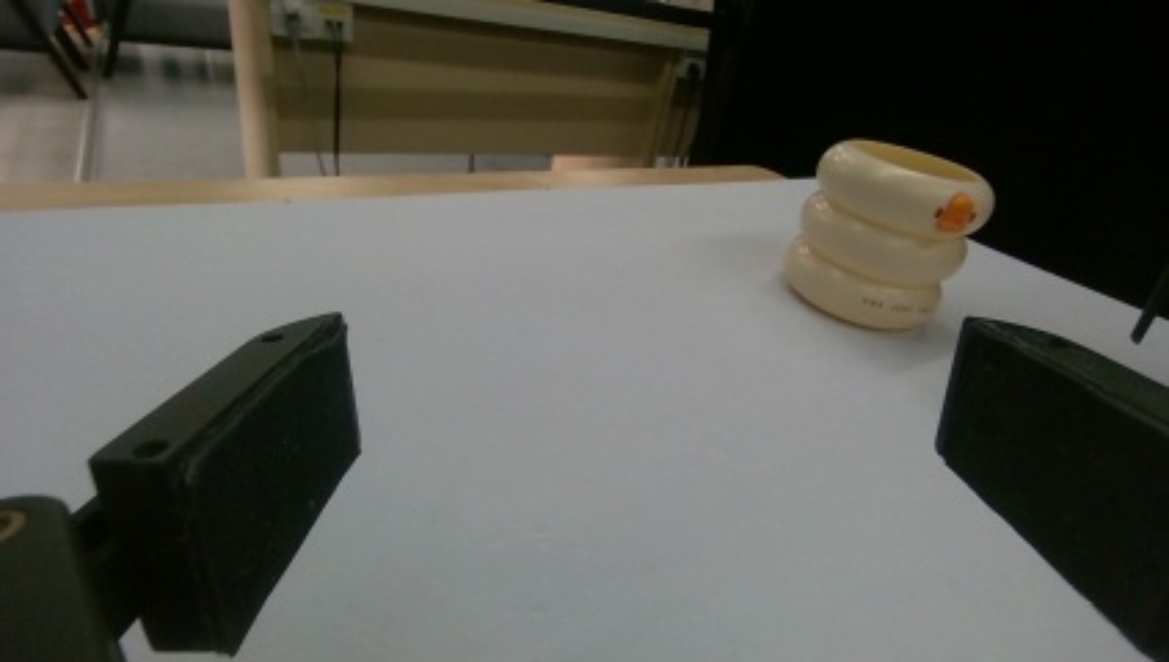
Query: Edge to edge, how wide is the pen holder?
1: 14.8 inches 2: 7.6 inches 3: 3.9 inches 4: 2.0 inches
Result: 3
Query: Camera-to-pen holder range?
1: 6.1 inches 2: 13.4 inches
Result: 2
